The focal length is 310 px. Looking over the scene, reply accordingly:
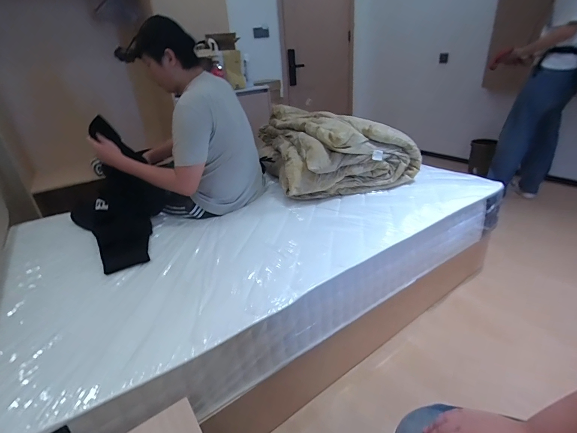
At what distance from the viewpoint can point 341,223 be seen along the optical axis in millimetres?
1211

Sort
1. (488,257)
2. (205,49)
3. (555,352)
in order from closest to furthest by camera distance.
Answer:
1. (555,352)
2. (488,257)
3. (205,49)

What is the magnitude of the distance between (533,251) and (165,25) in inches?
85.69

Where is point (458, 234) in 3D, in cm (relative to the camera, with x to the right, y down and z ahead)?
(74.5, 7.8, 135.2)

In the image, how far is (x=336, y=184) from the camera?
1.392 meters

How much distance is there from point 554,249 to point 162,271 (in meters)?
2.071

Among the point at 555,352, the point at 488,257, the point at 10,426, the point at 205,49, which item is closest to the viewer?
the point at 10,426

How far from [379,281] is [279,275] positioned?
391mm

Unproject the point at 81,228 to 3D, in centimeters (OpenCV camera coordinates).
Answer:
(-86.2, 4.9, 128.9)

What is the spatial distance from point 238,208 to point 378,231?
2.098 ft

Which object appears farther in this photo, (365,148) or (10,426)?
(365,148)

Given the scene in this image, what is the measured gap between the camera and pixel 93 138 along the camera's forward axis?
1.165 meters

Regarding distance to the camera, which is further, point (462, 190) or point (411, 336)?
point (462, 190)

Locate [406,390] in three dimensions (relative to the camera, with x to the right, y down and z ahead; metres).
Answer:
(0.440, 0.652, 1.157)

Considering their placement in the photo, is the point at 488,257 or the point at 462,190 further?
the point at 488,257

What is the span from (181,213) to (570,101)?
2.590 metres

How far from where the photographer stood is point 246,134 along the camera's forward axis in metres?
1.449

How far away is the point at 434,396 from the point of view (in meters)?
1.133

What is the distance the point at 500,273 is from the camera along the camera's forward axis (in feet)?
5.302

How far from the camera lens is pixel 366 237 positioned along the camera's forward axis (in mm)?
1117

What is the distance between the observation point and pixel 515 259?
170.0 centimetres

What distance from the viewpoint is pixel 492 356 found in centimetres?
122.6

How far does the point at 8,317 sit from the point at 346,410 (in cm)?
111.1
